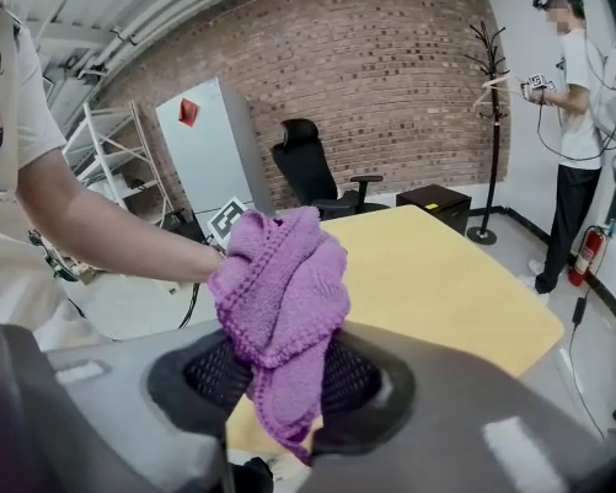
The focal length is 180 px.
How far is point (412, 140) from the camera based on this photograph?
4.615ft

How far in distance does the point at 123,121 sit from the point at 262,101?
1694 millimetres

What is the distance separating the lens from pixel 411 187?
1.657 meters

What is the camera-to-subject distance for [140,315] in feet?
4.263

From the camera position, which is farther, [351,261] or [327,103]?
[327,103]

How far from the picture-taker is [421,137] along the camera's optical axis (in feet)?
4.521

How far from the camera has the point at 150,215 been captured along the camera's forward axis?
198.2 centimetres

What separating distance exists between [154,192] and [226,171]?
5.138 feet

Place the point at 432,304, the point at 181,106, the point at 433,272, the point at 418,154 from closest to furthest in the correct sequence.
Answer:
the point at 432,304 < the point at 433,272 < the point at 181,106 < the point at 418,154

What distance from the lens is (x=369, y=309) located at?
0.336 m

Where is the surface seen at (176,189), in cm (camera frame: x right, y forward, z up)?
(-153.5, 177.9, 65.0)

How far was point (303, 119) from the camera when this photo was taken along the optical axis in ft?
3.548

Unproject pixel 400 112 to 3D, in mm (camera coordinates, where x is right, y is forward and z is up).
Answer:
(817, 1279, 1103)

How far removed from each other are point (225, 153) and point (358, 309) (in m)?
1.152

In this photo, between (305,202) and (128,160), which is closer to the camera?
(305,202)

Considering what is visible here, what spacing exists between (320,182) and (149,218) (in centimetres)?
228.7

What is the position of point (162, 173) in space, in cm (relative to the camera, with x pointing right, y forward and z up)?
(-167.9, 166.3, 83.0)

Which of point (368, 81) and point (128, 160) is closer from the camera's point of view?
point (368, 81)

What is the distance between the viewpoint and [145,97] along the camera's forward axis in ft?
3.761

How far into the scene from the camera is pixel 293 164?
1.101 meters

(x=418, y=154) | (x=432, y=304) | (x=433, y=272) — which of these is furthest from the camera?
(x=418, y=154)

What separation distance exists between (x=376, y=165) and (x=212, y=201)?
4.715ft

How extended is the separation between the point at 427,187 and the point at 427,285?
4.422 feet
